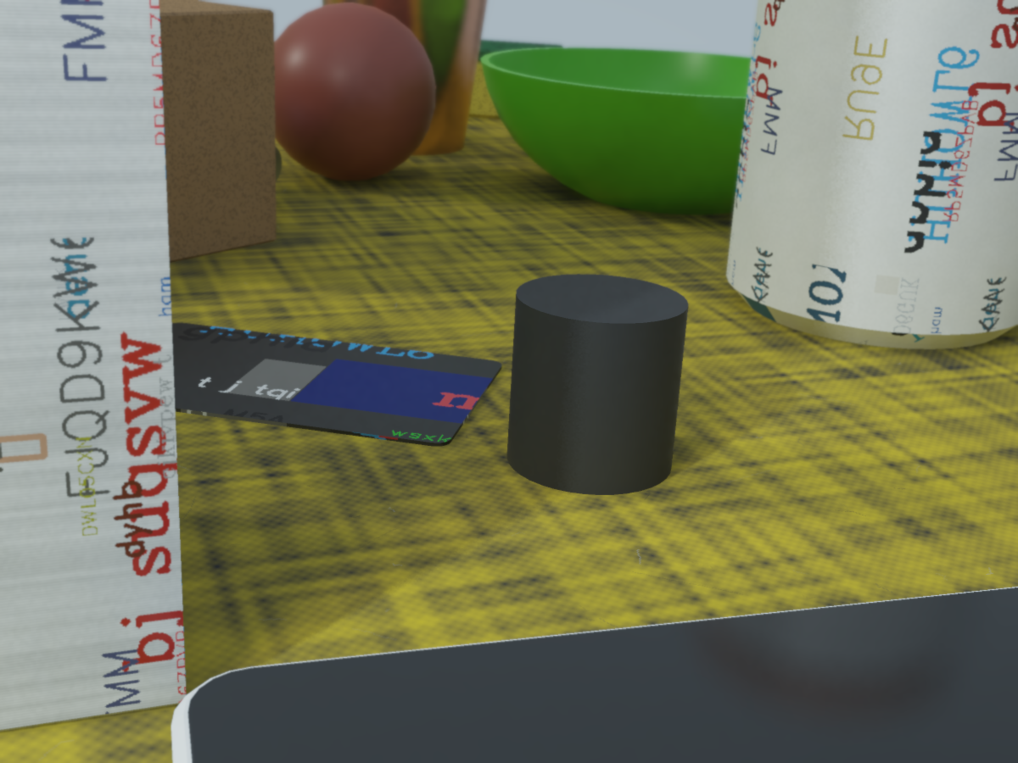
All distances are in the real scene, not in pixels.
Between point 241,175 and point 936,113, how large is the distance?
0.201 metres

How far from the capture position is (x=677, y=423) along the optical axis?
281 mm

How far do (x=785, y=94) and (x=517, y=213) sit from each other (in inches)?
5.98

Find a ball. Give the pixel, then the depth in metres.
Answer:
(351,91), 0.465 metres

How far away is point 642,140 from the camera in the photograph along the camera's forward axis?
1.432 ft

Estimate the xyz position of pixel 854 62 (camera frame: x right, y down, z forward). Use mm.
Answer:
(85, -78, 316)

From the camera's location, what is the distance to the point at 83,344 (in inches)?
6.00

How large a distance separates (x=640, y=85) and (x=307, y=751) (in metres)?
0.452

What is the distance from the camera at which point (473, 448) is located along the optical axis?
0.859 ft

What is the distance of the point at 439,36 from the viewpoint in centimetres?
54.4

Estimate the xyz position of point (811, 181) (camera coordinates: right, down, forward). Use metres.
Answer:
(0.077, -0.051, 0.331)

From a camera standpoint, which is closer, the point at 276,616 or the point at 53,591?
the point at 53,591

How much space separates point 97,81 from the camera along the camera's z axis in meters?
0.143

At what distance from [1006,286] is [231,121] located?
0.224 m

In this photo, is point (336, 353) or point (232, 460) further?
point (336, 353)

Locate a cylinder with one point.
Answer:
(595, 382)

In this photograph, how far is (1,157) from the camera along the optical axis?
0.467ft

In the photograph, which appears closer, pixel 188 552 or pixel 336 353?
pixel 188 552

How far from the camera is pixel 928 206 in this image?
321 millimetres
